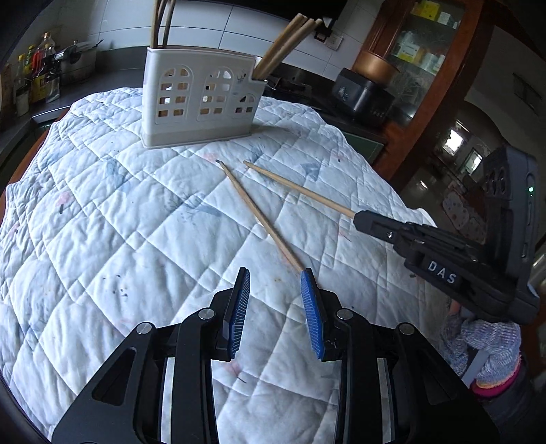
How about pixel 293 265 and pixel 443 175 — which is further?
pixel 443 175

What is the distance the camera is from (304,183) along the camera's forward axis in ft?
1.045

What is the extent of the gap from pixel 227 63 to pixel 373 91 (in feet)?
2.849

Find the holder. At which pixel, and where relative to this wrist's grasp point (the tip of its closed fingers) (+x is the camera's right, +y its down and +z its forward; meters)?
(200, 99), offset (-0.104, -0.203, 0.113)

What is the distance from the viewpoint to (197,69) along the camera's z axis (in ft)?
0.672

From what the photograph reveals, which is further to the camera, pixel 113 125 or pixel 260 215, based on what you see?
pixel 113 125

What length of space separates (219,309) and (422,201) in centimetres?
361.3

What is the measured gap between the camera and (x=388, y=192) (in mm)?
407

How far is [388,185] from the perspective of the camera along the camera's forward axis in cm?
43.3

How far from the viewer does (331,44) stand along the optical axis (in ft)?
2.989

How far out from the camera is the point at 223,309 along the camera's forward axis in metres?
0.081

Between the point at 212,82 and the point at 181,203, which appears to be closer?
the point at 181,203

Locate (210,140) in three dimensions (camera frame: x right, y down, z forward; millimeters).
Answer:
(-104, -128, 309)

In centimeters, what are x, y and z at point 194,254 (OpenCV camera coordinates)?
(-7.2, 3.0, 17.7)

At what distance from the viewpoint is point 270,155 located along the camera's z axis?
338 mm

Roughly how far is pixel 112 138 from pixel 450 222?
4217 mm

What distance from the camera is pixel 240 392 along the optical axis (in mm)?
112

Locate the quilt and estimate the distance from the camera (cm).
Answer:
(102, 212), 16.5 cm

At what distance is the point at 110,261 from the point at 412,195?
3440mm
